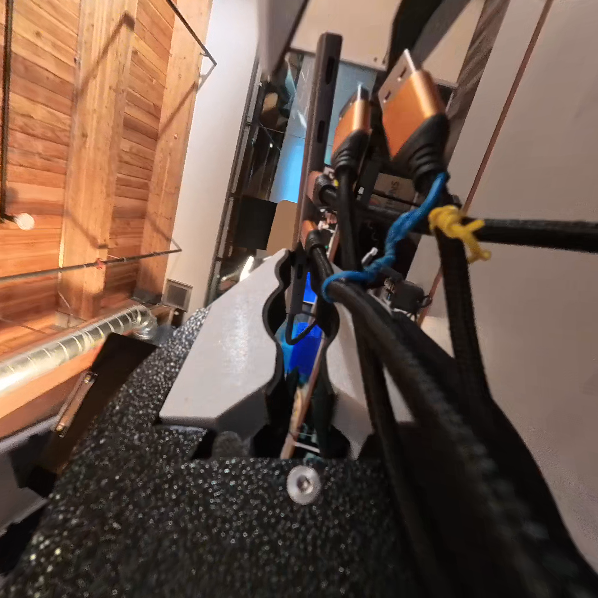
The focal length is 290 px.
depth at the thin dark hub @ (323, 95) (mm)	110
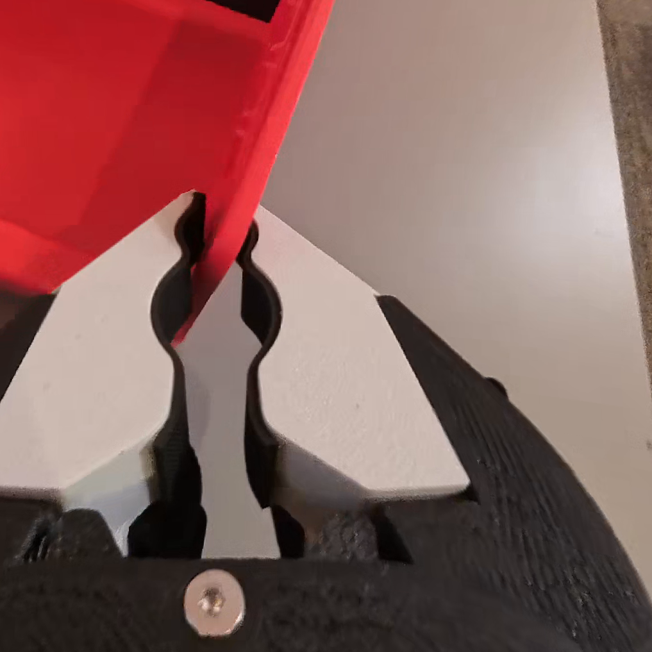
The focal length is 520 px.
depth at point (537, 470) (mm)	77
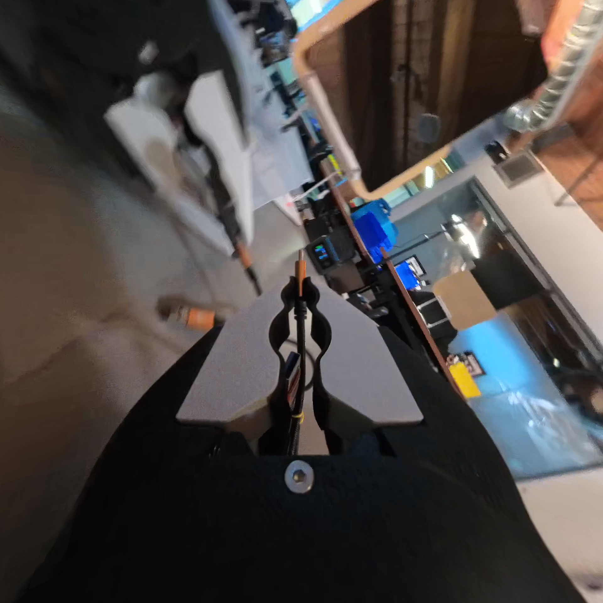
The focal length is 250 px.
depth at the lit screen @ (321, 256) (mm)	550
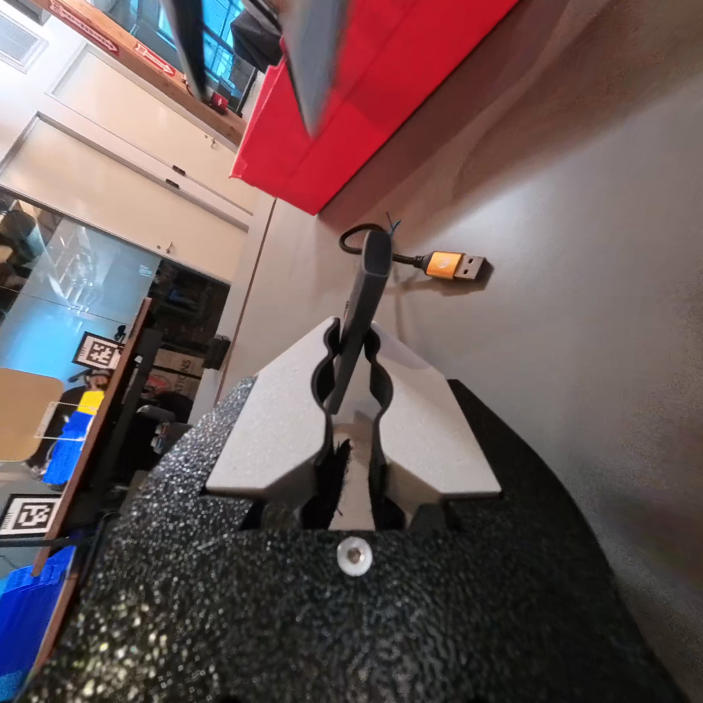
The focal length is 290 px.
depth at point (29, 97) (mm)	3070
